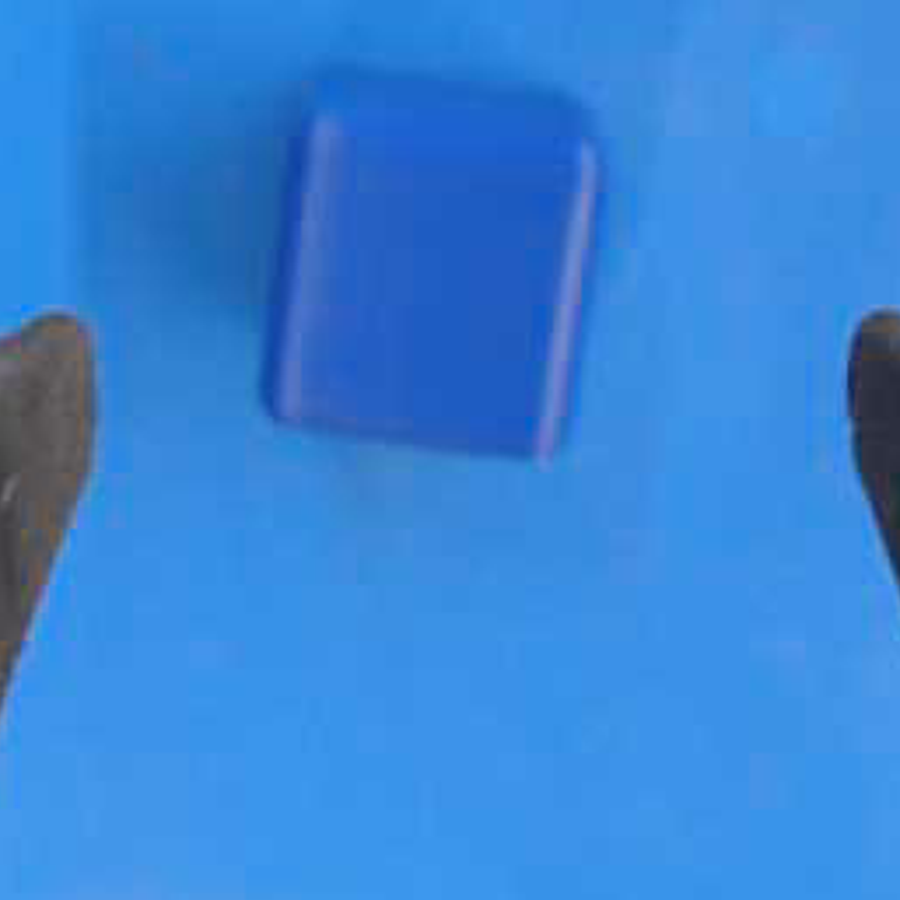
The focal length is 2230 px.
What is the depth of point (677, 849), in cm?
33.3
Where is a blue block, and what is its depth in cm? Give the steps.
Location: (428, 264)
Edge pixels: (411, 444), (455, 82)
Apparent size = √((455 − 411)² + (444 − 82)²) = 365 px
Physical size ≈ 4.9 cm
Distance = focal length × physical size ÷ apparent size = 2230 × 4.9 ÷ 365 = 29.9 cm
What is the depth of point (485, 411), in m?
0.280
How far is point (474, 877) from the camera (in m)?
0.332
